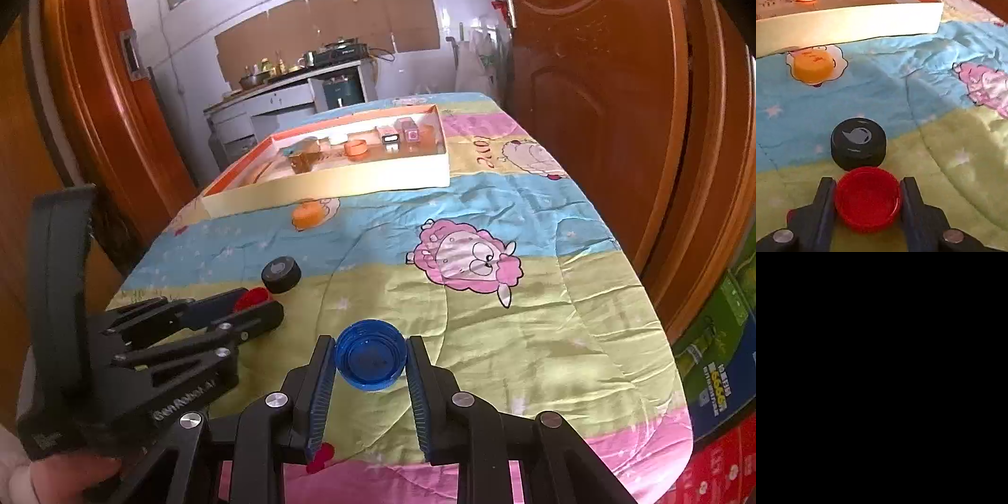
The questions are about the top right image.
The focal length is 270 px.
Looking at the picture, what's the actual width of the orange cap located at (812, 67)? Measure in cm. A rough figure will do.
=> 3
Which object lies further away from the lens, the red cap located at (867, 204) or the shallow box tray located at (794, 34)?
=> shallow box tray
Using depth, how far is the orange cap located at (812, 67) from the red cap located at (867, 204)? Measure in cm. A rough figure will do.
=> 11
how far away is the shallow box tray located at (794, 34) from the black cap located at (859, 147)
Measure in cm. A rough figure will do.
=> 12
